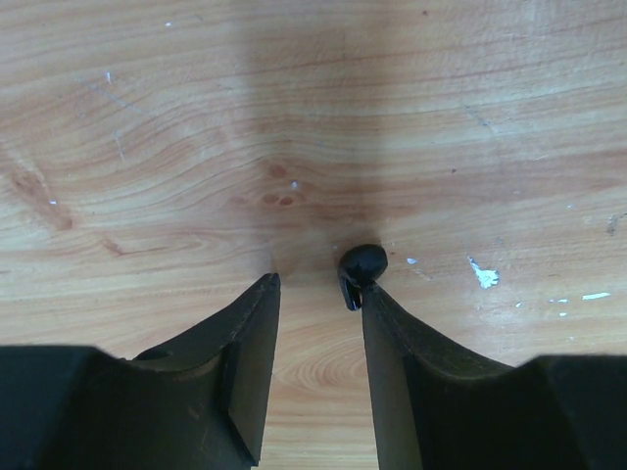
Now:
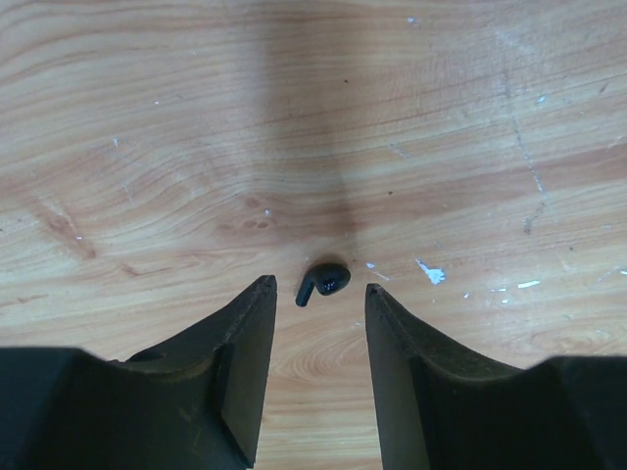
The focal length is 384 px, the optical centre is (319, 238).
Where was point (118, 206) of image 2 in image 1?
[105, 164]
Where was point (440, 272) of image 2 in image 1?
[493, 274]
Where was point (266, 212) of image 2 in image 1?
[294, 185]
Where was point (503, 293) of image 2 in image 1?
[563, 304]
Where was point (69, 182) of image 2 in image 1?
[43, 128]
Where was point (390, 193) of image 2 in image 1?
[453, 171]
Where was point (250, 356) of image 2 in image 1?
on the gripper
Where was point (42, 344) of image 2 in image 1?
[1, 330]
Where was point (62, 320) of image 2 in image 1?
[26, 303]
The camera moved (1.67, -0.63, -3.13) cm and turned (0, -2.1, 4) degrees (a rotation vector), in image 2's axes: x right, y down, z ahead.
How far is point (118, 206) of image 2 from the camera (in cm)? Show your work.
In image 1: (105, 164)
Lens distortion: small
Without the rotation = (105, 164) rotated by (0, 2.1, -4) degrees = (119, 180)
Parallax in y = 180 - 206 = -26 px
Pixels from centre = 180 - 238 = -58 px
Depth = (focal length * move down - pixels from centre * move ahead) / parallax = (384 * (-0.63) - (-58) * (-3.13)) / (-26) = (-241.92 - 181.54) / (-26) = -423.46 / (-26) = 16.3 cm
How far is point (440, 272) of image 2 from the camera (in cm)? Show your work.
In image 1: (493, 274)
Lens distortion: small
Without the rotation = (493, 274) rotated by (0, 2.1, -4) degrees = (512, 262)
Parallax in x = 512 - 440 = 72 px
Pixels from centre = 512 - 319 = 193 px
Depth = (focal length * move right - pixels from centre * move ahead) / parallax = (384 * 1.67 - 193 * (-3.13)) / 72 = (641.28 - (-604.09)) / 72 = 1245.37 / 72 = 17.3 cm
